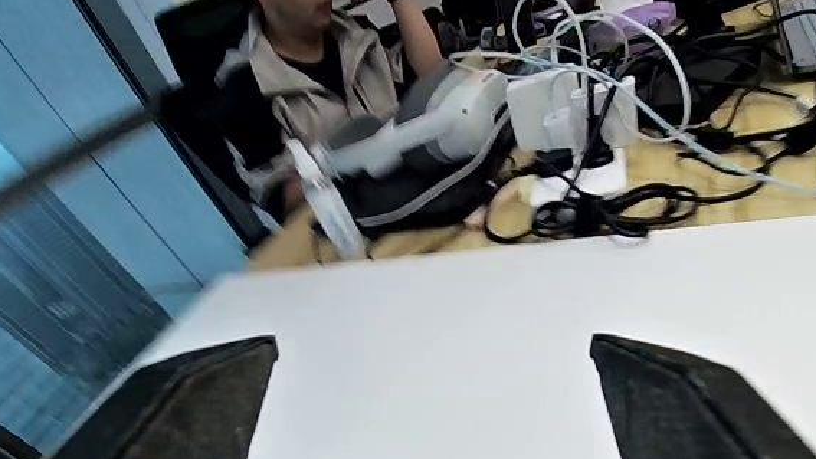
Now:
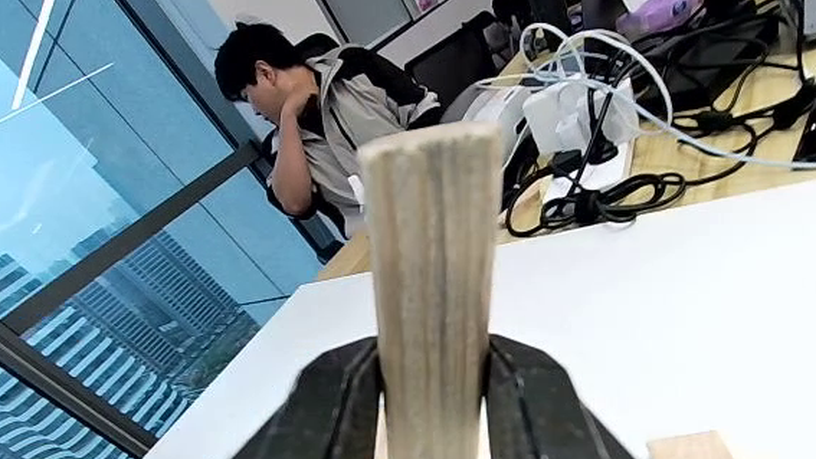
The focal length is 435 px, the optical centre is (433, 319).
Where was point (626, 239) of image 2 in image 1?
[640, 258]
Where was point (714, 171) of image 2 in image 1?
[727, 191]
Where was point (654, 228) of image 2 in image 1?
[673, 247]
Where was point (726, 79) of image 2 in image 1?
[717, 98]
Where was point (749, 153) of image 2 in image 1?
[766, 174]
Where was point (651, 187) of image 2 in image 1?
[662, 200]
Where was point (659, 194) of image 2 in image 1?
[672, 210]
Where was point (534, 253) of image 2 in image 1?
[524, 264]
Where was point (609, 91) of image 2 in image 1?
[613, 85]
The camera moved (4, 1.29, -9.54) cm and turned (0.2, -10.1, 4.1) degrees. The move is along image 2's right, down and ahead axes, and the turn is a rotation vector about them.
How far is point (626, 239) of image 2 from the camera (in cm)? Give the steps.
In image 1: (640, 258)
Lens distortion: small
With the camera's turn undone = (640, 258) rotated by (-0.2, 10.1, -4.1) degrees = (738, 234)
Disparity in x = 738 - 626 = 112 px
Pixels from centre = 738 - 433 = 305 px
Depth = (focal length * move right - pixels from centre * move ahead) / disparity = (435 * 4 - 305 * (-9.54)) / 112 = (1740 - (-2909.7)) / 112 = 4649.7 / 112 = 41.5 cm
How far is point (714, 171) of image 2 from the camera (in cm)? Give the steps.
In image 1: (727, 191)
Lens distortion: small
With the camera's turn undone = (727, 191) rotated by (-0.2, 10.1, -4.1) degrees = (843, 147)
Disparity in x = 843 - 714 = 129 px
Pixels from centre = 843 - 433 = 410 px
Depth = (focal length * move right - pixels from centre * move ahead) / disparity = (435 * 4 - 410 * (-9.54)) / 129 = (1740 - (-3911.4)) / 129 = 5651.4 / 129 = 43.8 cm
